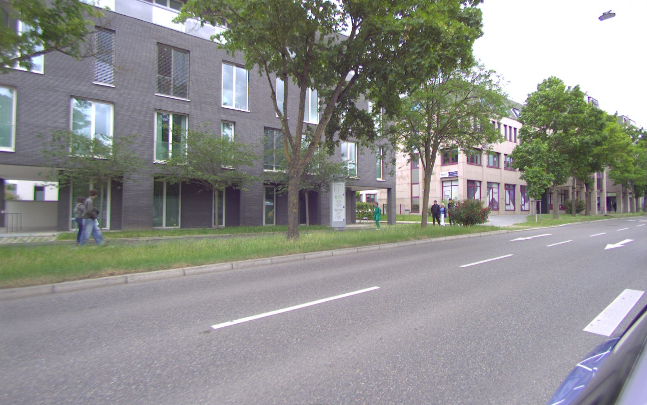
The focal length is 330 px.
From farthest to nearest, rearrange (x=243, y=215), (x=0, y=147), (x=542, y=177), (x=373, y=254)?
(x=542, y=177) → (x=243, y=215) → (x=0, y=147) → (x=373, y=254)

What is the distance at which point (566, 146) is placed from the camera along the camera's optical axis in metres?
27.6

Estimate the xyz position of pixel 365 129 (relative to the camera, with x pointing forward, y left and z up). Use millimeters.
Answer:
(14309, -1998, 2832)

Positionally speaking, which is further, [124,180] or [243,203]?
[243,203]

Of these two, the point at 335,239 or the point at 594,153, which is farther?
the point at 594,153

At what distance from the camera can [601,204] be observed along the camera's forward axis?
45.5 meters

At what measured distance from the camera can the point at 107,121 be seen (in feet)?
54.3

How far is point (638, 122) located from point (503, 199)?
30146 millimetres

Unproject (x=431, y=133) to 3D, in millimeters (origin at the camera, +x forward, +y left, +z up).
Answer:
(16528, -5551, 3108)

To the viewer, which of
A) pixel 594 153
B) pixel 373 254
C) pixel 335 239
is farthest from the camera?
pixel 594 153

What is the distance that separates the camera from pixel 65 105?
15.3 meters

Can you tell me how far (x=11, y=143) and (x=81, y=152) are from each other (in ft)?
14.6

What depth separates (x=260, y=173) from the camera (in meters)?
18.7

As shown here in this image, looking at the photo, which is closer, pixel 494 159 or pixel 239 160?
pixel 239 160

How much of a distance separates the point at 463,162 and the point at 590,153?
9.95m

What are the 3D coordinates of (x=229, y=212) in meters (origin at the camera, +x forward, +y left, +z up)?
(20.96, 5.59, -0.82)

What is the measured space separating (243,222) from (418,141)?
426 inches

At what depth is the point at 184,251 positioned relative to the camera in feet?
28.5

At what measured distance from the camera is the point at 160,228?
1583 cm

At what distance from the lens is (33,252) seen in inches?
299

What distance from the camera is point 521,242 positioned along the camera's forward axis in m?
12.2

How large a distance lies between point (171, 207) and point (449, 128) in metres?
15.6

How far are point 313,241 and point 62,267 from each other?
6180mm
